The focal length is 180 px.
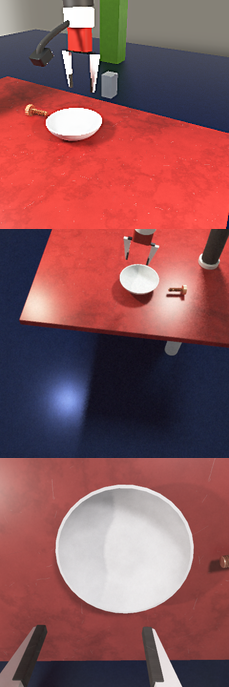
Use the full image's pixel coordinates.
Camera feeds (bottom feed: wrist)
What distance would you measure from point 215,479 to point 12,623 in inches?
15.17

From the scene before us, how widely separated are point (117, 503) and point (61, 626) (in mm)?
237

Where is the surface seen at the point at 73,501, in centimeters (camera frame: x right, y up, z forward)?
(-5.1, 8.9, 22.1)

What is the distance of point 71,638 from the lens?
0.335 metres

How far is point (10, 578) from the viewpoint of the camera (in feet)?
0.924

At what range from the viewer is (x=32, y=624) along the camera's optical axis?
326 mm

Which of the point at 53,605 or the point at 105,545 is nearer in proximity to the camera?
the point at 105,545

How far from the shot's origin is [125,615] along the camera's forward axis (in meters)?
0.300

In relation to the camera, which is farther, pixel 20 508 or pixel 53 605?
pixel 53 605

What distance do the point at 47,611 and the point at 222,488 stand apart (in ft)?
1.019

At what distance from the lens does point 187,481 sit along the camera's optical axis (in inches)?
7.98

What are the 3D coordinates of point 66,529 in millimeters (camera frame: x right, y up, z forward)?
(-55, 49, 204)

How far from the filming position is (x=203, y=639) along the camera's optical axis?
1.028 ft

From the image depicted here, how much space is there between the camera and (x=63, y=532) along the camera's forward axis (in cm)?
20.1

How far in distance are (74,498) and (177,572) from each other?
0.158 meters

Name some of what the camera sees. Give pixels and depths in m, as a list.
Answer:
- bowl (124, 548): 0.241 m

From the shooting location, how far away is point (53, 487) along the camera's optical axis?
0.706 ft
